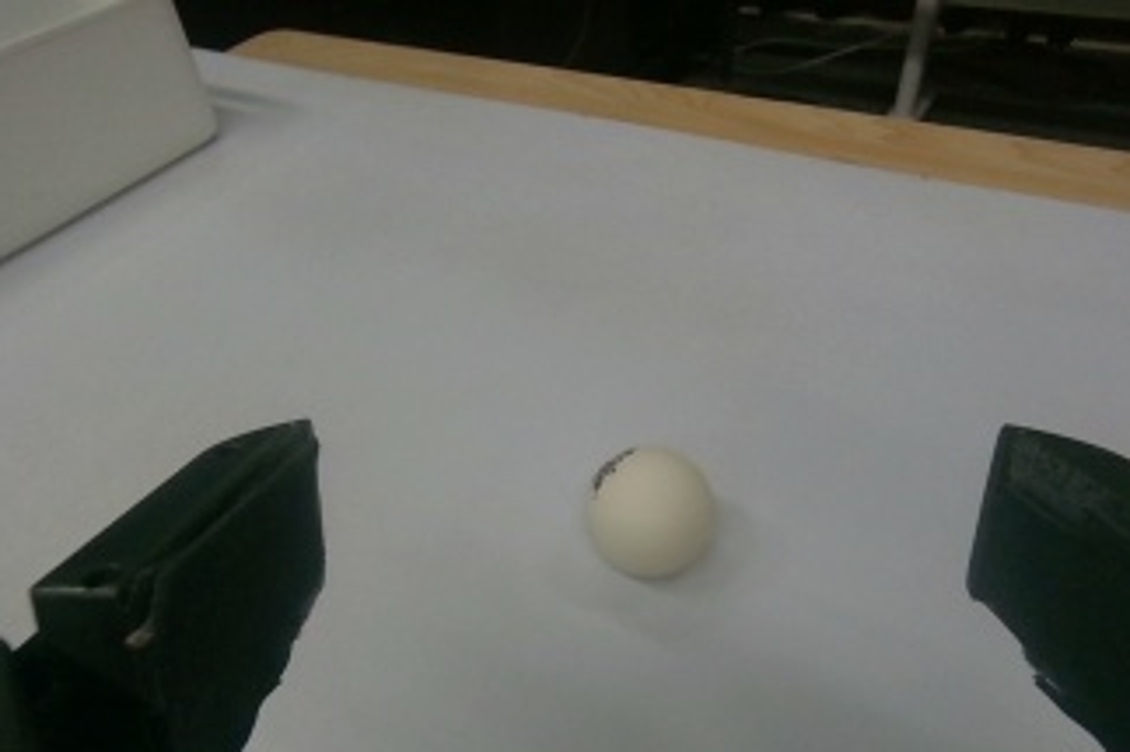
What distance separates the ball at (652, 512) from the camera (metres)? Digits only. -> 0.221
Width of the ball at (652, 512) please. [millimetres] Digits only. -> 39
